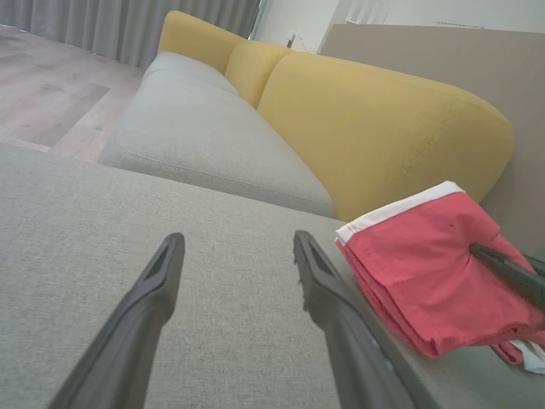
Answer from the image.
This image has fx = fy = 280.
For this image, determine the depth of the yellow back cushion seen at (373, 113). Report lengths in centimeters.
Close to 77.1cm.

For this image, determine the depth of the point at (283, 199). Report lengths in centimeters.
Close to 64.4cm.

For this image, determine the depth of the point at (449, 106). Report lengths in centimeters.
Close to 63.7cm.

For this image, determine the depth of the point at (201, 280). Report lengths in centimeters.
Close to 23.9cm.

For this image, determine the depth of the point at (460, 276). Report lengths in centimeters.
Close to 28.6cm.

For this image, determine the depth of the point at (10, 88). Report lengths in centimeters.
Close to 129.2cm.

